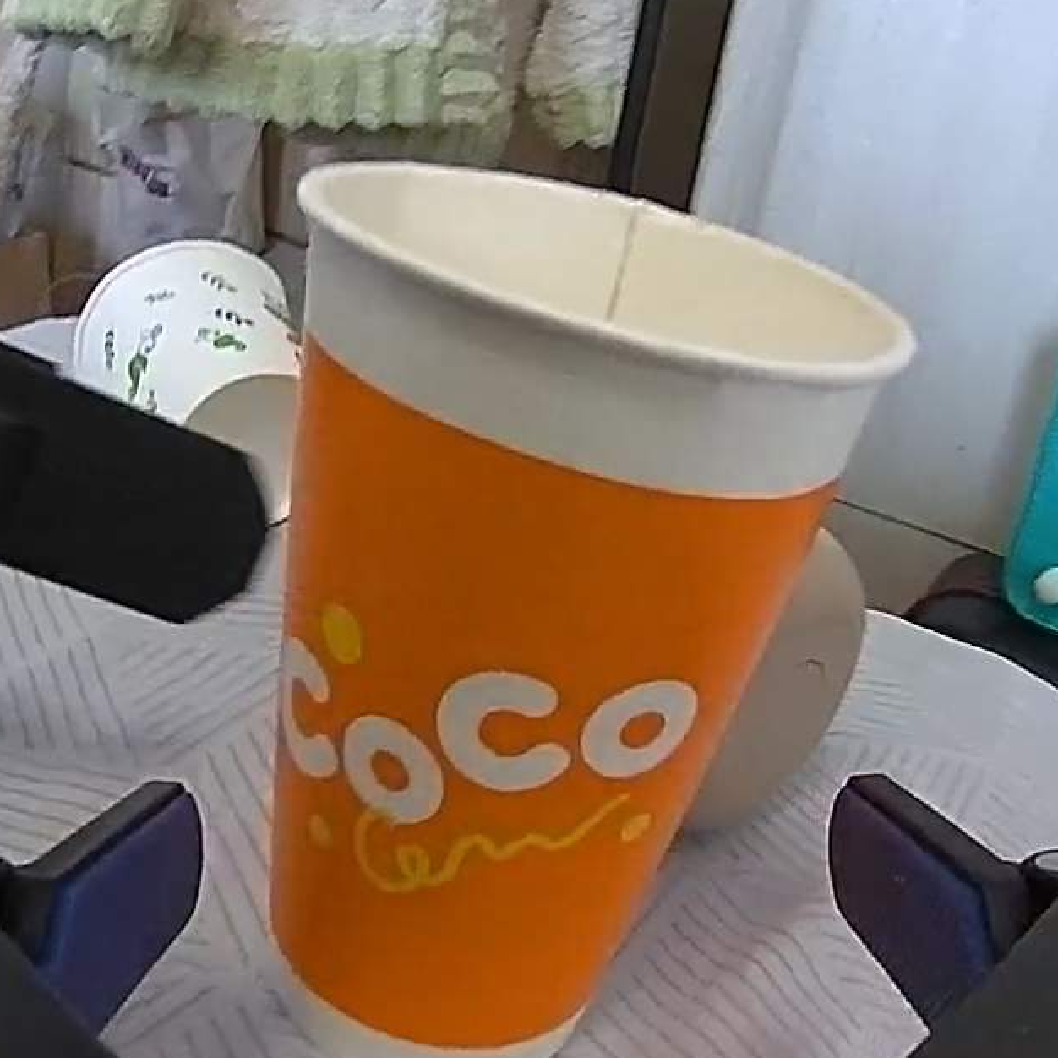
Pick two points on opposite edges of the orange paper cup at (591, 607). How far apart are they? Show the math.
Physical span ≈ 13.5 cm
Edges: (573, 1025), (610, 195)
Span in pixels = √((610 − 573)² + (1025 − 195)²) = 831 px
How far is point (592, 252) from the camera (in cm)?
19.5
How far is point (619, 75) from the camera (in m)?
0.939
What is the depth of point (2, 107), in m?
0.908
